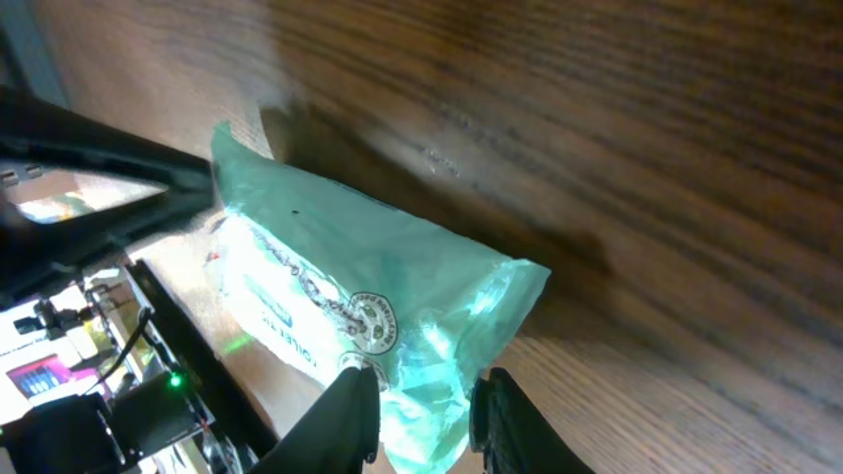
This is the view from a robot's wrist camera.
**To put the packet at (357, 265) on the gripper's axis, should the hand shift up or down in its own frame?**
In the gripper frame, pointing straight at the packet at (357, 265) requires the gripper to move up.

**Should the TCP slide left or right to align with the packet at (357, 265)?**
In the photo, the packet at (357, 265) is found to the left of the gripper.

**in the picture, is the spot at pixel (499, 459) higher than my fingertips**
No.

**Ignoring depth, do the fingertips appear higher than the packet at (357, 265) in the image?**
No.

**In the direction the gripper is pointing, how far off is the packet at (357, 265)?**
The along-axis distance from the fingertips to the packet at (357, 265) works out to 0.8 in.

